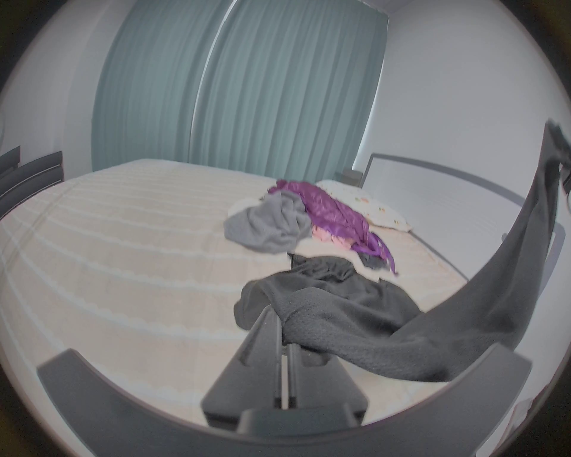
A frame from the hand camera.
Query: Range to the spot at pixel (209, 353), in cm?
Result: 13.6 cm
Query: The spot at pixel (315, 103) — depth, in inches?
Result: 47.5 in
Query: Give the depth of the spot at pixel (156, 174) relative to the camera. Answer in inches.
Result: 25.3 in
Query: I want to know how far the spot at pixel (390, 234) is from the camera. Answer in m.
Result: 0.695 m
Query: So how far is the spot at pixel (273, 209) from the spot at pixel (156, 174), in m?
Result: 0.763 m
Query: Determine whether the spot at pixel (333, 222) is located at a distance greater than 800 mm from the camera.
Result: no
